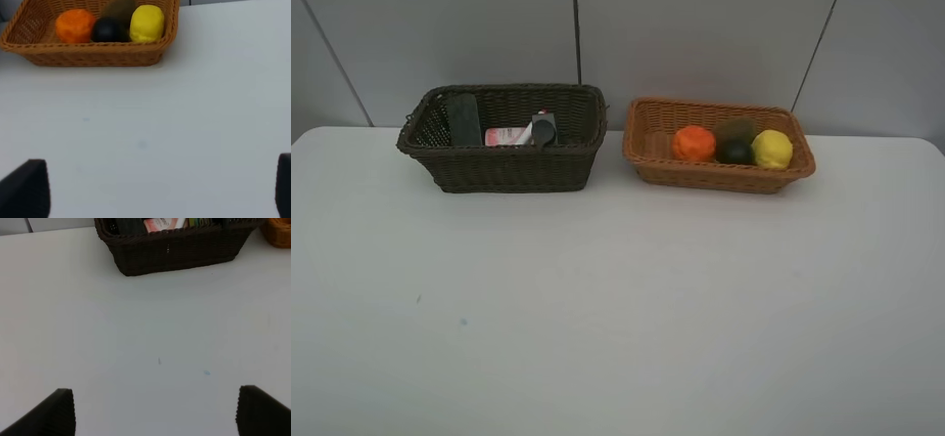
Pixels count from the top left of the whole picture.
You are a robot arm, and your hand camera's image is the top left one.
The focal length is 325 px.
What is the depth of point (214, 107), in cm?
48.1
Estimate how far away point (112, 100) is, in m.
0.51
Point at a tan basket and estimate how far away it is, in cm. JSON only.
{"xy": [87, 56], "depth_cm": 53.6}
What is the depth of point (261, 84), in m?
0.50
